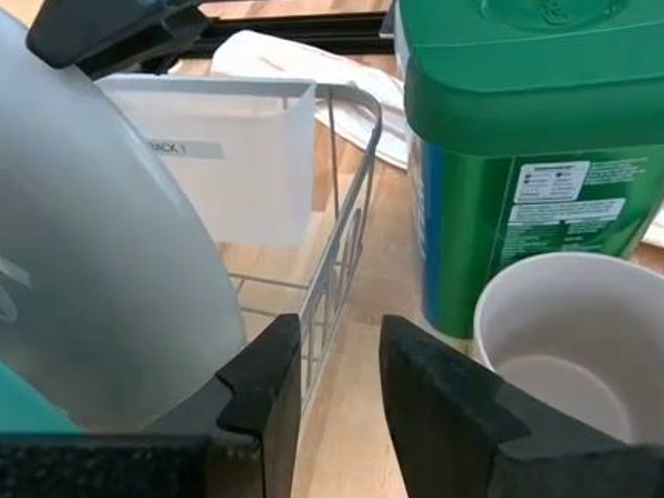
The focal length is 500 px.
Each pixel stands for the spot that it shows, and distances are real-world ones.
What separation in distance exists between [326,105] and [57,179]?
42.6cm

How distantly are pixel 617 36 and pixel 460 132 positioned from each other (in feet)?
0.241

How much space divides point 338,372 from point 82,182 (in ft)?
0.764

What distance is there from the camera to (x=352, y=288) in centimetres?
38.3

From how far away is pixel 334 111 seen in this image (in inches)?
20.85

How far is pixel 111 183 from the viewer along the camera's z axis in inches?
5.69

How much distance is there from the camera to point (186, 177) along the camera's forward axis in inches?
12.32

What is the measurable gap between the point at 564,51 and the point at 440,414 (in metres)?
0.193

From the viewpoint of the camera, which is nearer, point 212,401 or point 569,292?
point 212,401

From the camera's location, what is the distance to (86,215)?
14.7 centimetres

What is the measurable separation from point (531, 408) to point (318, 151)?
454mm

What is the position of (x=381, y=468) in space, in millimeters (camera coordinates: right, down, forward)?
(28, 128, 292)

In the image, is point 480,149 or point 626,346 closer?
point 480,149

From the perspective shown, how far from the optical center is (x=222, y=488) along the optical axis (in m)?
0.042

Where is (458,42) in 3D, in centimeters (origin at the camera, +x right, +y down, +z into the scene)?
(5.5, -9.1, 22.6)

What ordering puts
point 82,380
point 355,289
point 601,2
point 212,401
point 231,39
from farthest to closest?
point 231,39
point 355,289
point 601,2
point 82,380
point 212,401

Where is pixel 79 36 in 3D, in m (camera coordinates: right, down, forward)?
(-0.074, -0.062, 0.138)

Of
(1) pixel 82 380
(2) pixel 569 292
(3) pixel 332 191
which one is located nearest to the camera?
(1) pixel 82 380

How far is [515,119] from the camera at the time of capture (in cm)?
20.8

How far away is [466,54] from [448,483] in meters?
0.194

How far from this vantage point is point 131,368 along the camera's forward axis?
7.15 inches

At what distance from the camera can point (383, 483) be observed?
0.939 ft

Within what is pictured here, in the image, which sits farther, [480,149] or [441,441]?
[480,149]
